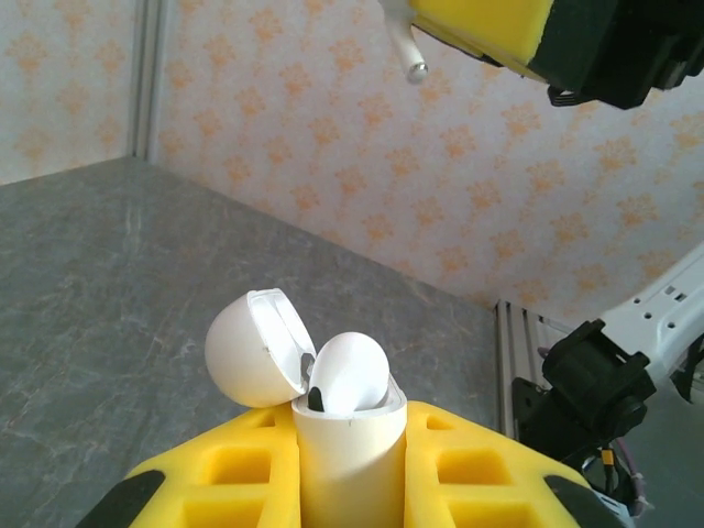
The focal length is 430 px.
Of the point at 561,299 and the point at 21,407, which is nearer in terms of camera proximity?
the point at 21,407

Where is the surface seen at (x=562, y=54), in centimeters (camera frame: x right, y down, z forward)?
(6.1, -5.9, 12.0)

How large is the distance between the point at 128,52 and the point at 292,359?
83.0cm

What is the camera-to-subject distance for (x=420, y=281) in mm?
716

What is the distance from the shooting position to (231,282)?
1.815ft

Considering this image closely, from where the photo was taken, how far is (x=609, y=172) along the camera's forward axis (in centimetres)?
62.9

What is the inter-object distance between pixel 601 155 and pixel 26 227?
77.3 centimetres

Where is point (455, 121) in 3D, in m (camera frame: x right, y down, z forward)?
(0.167, -0.219, 0.660)

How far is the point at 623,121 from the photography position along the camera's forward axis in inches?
23.62

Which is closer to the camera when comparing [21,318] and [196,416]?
[196,416]

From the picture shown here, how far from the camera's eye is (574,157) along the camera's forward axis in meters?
0.634

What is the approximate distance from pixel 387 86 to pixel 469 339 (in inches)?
15.78

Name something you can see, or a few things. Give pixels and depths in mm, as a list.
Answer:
- open white charging case [347,462]: 69 mm

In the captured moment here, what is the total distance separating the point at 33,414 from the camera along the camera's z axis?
1.081 feet

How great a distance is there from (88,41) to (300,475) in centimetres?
78.4

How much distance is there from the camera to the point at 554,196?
2.170ft

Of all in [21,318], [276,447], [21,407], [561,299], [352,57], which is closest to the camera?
[276,447]

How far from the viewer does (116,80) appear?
72.5 centimetres
